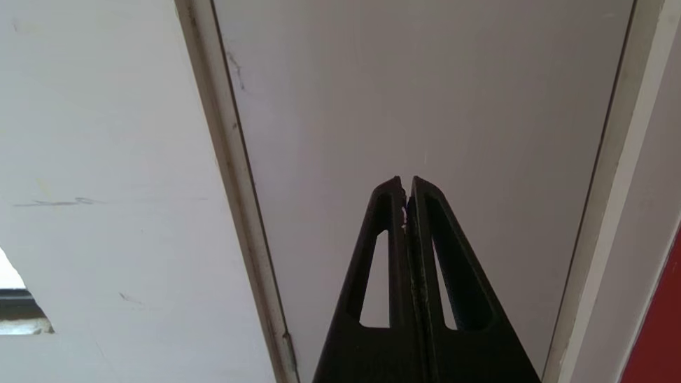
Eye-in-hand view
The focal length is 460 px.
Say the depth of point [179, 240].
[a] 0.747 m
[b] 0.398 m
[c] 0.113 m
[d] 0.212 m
a
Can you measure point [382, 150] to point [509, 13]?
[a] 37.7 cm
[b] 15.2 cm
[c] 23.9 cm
c
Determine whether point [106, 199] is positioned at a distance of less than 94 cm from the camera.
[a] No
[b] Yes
b
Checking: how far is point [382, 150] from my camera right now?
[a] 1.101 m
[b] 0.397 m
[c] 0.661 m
c
